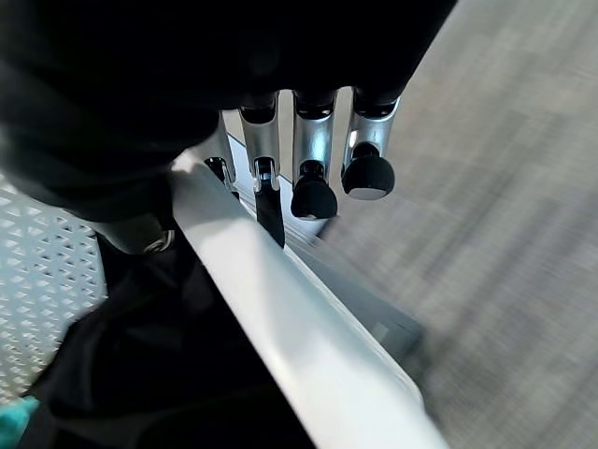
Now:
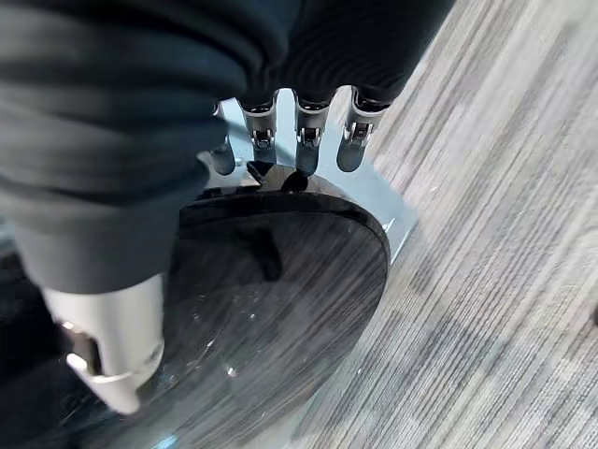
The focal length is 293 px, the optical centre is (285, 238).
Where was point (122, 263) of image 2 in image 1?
on the gripper
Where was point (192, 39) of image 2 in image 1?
on the gripper
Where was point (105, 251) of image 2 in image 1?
on the gripper
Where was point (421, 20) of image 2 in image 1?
on the gripper
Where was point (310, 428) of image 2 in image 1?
out of view
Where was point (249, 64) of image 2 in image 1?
on the gripper
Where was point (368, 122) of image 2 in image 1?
on the gripper
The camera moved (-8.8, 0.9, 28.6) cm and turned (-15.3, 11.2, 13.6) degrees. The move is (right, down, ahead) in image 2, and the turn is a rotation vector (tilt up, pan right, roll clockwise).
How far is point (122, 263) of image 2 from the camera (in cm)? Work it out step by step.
Same point in image 1: it moves with the camera, so can't triangulate
Estimated depth ≈ 5.9 cm
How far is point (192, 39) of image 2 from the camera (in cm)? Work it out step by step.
Same point in image 1: it moves with the camera, so can't triangulate
Estimated depth ≈ 4.9 cm
